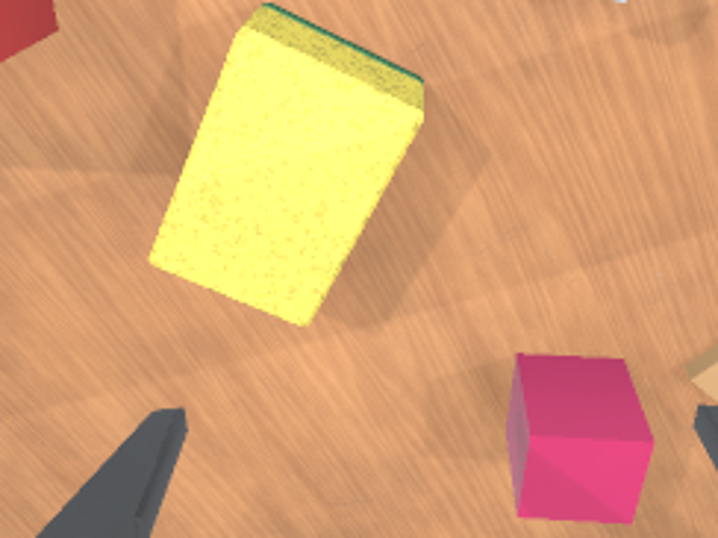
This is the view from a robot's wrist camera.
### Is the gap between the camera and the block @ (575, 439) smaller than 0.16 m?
No

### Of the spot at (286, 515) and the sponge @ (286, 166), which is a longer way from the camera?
The spot at (286, 515)

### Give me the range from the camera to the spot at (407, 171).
0.271 m

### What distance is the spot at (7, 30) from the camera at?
0.220 m

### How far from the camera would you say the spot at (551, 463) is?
0.285 m

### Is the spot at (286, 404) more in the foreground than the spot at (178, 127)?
No

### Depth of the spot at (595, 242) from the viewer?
0.281 m

